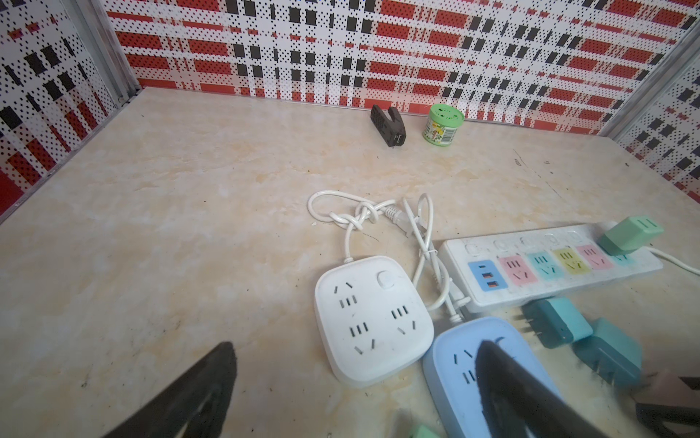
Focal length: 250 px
* **the white power strip seen at (511, 268) forward distance from tips along the gripper's pointing direction (cm):** 16.4
* **the mint-green plug seen at (635, 231) lateral side relative to the gripper:** right
* **lateral move to align with the white socket block seen at (373, 318) (cm; positive means right):** +1.8
* **tool tip to the white socket block seen at (373, 318) along axis (cm):** 9.8
* **the mint-green plug seen at (635, 231) approach-axis distance ahead of gripper (cm):** 18.9
* **the white power strip seen at (511, 268) left-right relation to gripper:** right
